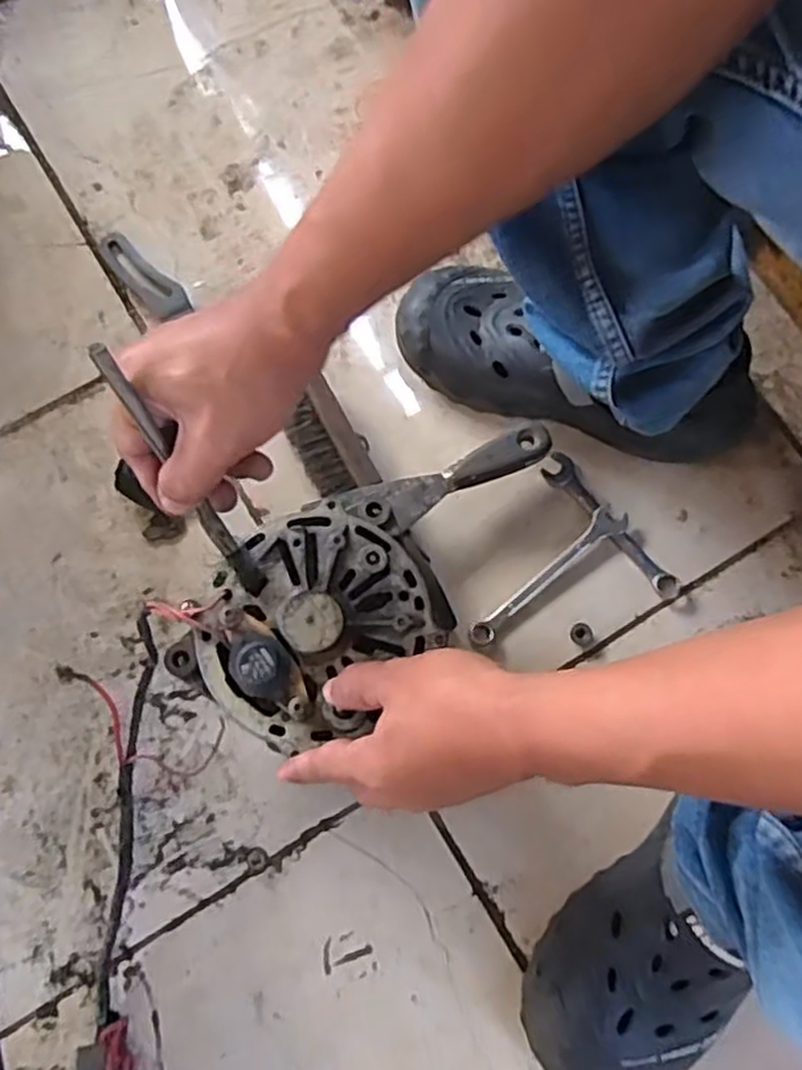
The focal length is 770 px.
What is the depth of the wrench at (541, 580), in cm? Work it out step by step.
Opposite edges: (471, 643), (624, 517)
Real size across the line of sight ≈ 15.5 cm
Size in pixels = √((624 - 471)² + (643 - 517)²) = 198 px
Distance = focal length · real size / size in pixels = 770 · 15.5 / 198 = 60.3 cm
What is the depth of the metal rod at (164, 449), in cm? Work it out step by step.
Opposite edges: (93, 344), (261, 593)
Real size across the line of sight ≈ 15.1 cm
Size in pixels = √((261 - 93)² + (593 - 344)²) = 300 px
Distance = focal length · real size / size in pixels = 770 · 15.1 / 300 = 38.8 cm
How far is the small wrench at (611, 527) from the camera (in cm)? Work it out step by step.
Opposite edges: (542, 468), (674, 599)
Real size across the line of sight ≈ 14.8 cm
Size in pixels = √((674 - 542)² + (599 - 468)²) = 186 px
Distance = focal length · real size / size in pixels = 770 · 14.8 / 186 = 61.3 cm
